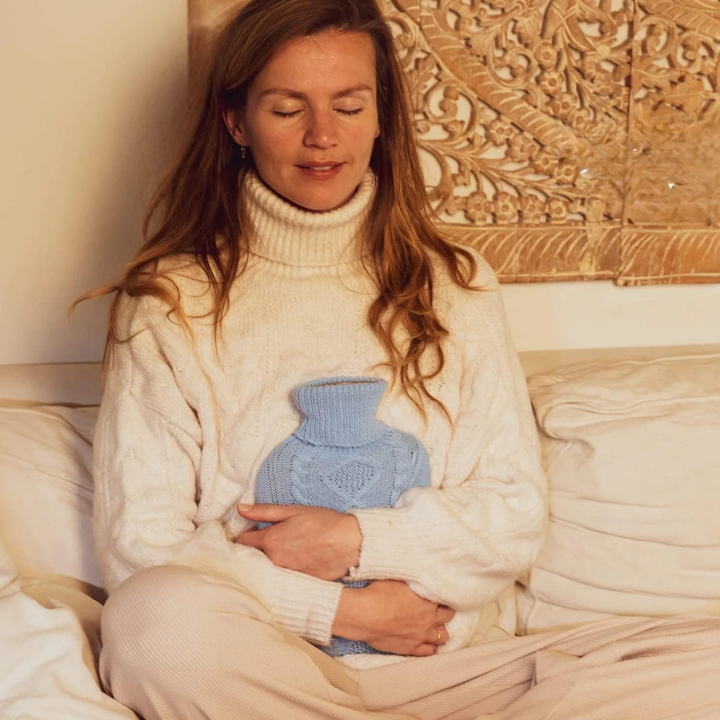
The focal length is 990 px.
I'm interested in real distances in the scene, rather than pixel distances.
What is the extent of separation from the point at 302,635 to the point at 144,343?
18.7 inches

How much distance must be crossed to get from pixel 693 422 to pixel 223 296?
795 millimetres

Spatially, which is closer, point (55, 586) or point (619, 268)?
point (55, 586)

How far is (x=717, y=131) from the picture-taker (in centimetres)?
192

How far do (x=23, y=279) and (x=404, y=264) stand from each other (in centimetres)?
72

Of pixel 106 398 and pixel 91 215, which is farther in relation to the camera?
pixel 91 215

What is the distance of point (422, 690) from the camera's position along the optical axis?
135cm

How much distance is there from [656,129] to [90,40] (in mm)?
1058

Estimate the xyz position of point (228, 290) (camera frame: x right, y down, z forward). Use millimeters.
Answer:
(-201, -106, 1519)

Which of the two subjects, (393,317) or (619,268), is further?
(619,268)

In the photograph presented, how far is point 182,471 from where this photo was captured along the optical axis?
1.42m

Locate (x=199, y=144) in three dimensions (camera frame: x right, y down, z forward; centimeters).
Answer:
(-26, -35, 160)

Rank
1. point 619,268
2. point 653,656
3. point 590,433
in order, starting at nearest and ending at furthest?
1. point 653,656
2. point 590,433
3. point 619,268

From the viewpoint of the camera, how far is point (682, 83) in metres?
1.88

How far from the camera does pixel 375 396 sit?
4.58ft

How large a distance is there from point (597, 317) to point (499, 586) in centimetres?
71

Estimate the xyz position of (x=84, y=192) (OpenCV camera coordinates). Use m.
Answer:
(-0.50, -0.30, 1.79)

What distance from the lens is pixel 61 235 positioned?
1.80 metres

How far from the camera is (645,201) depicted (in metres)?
1.92

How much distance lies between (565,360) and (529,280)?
171 millimetres

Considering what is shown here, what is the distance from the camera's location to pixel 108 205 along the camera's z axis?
5.92 ft

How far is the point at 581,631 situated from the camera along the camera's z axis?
4.69 ft

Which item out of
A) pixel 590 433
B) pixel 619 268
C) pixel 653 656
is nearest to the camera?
pixel 653 656
